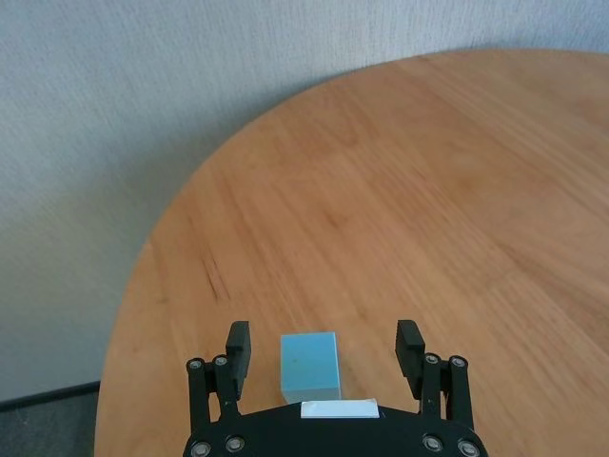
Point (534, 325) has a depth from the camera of 8.8 inches.
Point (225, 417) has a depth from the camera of 4.6 inches.
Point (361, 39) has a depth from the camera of 15.7 inches.
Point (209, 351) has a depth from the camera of 9.4 inches.
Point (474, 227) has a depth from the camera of 10.7 inches.
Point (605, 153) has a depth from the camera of 11.8 inches.
